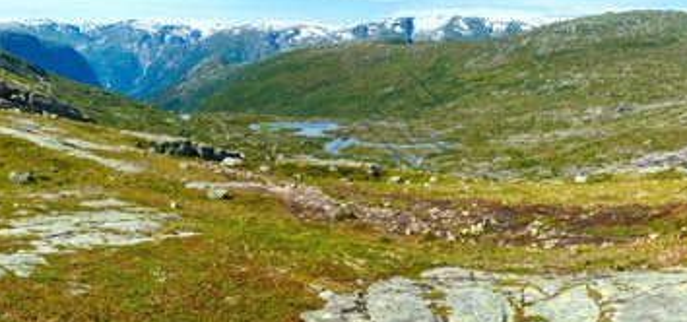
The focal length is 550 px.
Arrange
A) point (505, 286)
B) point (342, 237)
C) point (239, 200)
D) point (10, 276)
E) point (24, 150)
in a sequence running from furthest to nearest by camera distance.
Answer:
point (24, 150) > point (239, 200) > point (342, 237) > point (505, 286) > point (10, 276)

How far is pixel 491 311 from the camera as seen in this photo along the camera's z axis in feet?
86.7

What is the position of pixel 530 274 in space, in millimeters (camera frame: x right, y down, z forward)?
(11676, 7122, 34414)

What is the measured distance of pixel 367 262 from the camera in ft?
122

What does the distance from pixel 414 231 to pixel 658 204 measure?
25274 mm

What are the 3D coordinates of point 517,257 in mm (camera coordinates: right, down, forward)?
(12973, 7228, 41273)

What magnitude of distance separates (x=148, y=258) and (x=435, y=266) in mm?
18440

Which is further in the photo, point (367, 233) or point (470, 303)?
point (367, 233)

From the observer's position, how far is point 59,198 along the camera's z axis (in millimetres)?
51175

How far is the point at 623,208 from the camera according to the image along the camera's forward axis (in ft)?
191

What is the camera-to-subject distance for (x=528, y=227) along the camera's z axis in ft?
180

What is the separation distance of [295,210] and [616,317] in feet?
145

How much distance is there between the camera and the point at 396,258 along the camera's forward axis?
128 feet

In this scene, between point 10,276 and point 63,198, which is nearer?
point 10,276

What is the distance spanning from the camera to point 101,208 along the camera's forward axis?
48046 mm

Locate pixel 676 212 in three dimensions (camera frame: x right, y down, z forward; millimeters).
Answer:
(31000, 4860, 51798)

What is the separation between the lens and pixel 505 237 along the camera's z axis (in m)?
51.9

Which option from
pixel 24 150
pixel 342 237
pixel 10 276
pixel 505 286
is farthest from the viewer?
pixel 24 150

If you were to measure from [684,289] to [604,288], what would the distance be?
3844 mm

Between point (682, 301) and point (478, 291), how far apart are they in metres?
9.98

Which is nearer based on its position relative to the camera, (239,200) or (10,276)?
(10,276)

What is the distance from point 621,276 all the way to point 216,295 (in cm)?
2163

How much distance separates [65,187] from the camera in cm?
5899
